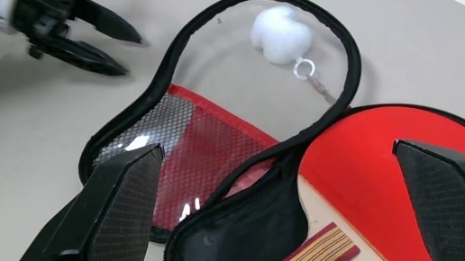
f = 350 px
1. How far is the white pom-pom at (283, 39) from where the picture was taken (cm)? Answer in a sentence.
Along the camera's viewing axis, the white pom-pom at (283, 39) is 35.6 centimeters out.
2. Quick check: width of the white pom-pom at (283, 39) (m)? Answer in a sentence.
Edge to edge, the white pom-pom at (283, 39) spans 0.048 meters.
